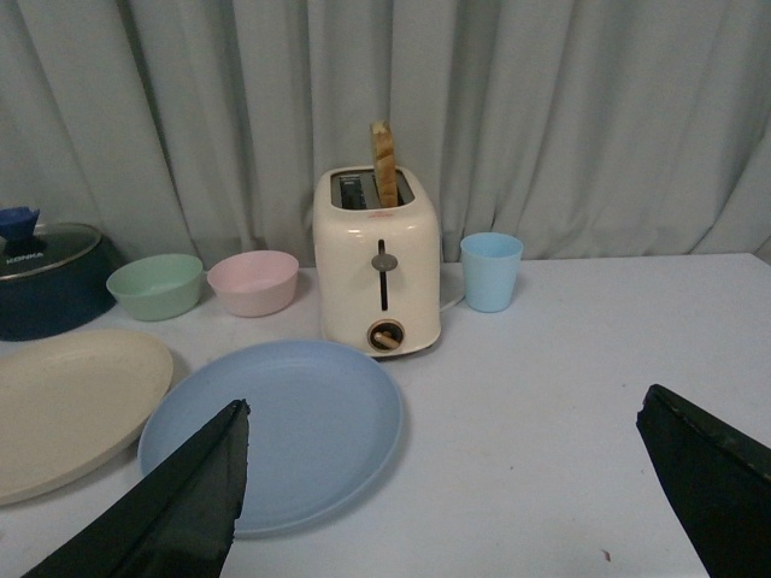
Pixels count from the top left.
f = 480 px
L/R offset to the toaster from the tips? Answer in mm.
16 mm to the left.

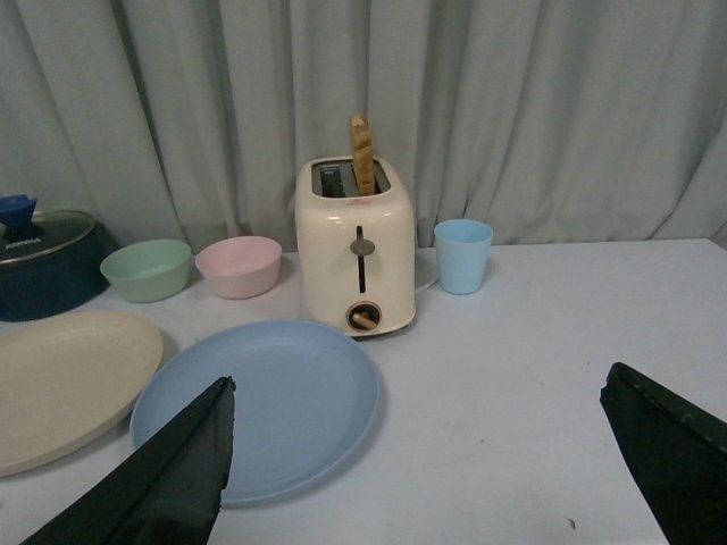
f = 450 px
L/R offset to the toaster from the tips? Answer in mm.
16 mm to the left.

